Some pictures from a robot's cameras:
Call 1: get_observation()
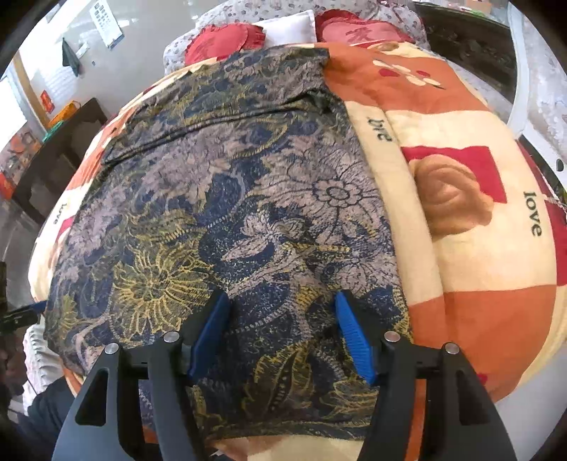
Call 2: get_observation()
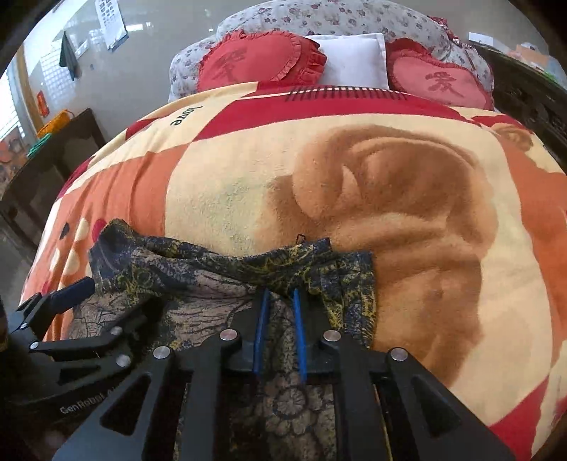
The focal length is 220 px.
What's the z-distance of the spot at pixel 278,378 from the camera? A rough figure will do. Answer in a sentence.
Seen from the camera, the spot at pixel 278,378 lies at a depth of 9 cm.
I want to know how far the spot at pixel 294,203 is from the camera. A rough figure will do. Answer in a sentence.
The camera's distance to the spot at pixel 294,203 comes out to 13 cm.
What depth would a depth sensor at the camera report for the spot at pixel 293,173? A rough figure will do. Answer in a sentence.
The camera sees the spot at pixel 293,173 at a depth of 13 cm.
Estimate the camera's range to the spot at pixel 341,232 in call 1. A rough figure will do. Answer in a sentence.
The spot at pixel 341,232 in call 1 appears at a camera distance of 13 cm.
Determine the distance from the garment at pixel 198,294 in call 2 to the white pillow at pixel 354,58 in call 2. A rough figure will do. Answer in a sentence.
As the crow flies, the garment at pixel 198,294 in call 2 to the white pillow at pixel 354,58 in call 2 is 65 cm.
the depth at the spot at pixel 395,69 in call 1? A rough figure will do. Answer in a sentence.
The spot at pixel 395,69 in call 1 has a depth from the camera of 25 cm.
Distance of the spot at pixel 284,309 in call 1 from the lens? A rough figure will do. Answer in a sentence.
The camera depth at the spot at pixel 284,309 in call 1 is 10 cm.
